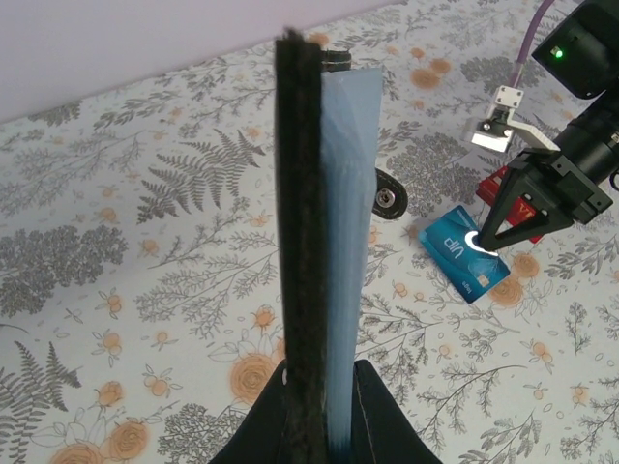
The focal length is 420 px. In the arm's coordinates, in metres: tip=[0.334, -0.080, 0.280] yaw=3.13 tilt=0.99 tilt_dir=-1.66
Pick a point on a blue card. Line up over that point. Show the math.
Blue card: at (475, 270)
Where the gripper would land: (292, 455)
Error right in the picture ≈ 0.173 m
Error up in the picture ≈ 0.159 m
Picture right, in the arm's axes = (cos(yaw), sin(yaw)) = (cos(3.13), sin(3.13)) = (-1.000, 0.012)
Picture up, in the arm's axes = (-sin(yaw), cos(yaw)) = (-0.012, -1.000)
Move = error right · picture right + error up · picture up = 0.173 · (-1.000, 0.012) + 0.159 · (-0.012, -1.000) = (-0.175, -0.157) m
New position = tip + move = (0.334, -0.080) + (-0.175, -0.157) = (0.159, -0.237) m
Distance to move = √((-0.175)² + (-0.157)²) = 0.235 m
Lined up to begin with (within 0.02 m)? 0.235 ≥ 0.02, so no
